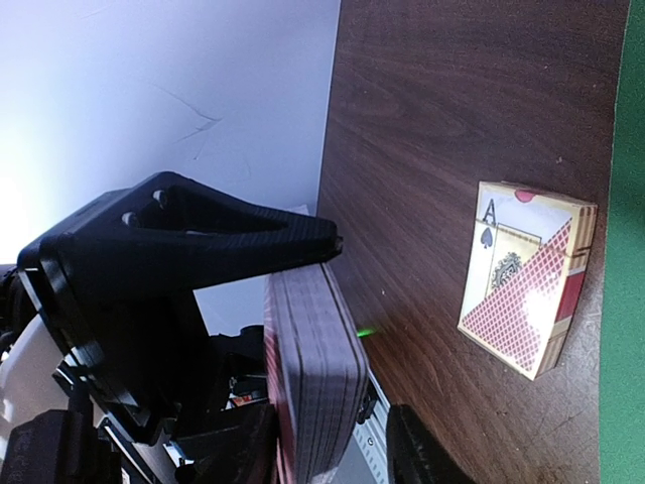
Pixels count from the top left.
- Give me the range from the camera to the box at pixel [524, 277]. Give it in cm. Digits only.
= 14.9
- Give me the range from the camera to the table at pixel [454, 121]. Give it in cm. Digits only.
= 21.3
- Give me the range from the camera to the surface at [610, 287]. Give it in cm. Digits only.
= 11.7
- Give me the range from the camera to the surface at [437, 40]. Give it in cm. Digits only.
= 21.3
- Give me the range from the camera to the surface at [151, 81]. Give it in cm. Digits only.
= 37.7
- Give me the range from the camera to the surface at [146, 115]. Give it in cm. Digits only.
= 40.1
